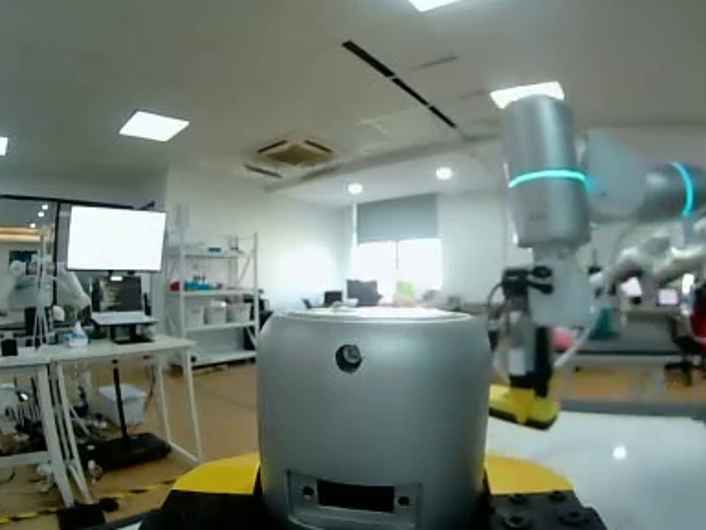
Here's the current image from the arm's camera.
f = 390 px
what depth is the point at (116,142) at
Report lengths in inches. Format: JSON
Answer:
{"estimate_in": 139}
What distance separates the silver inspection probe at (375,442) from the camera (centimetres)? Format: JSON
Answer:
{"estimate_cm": 7}
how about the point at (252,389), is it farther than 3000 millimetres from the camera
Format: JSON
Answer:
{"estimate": true}
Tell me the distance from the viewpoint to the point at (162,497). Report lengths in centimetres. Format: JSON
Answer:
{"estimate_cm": 150}
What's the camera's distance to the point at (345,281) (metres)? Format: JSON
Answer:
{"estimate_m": 6.57}
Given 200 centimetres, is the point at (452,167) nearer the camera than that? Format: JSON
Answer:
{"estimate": false}
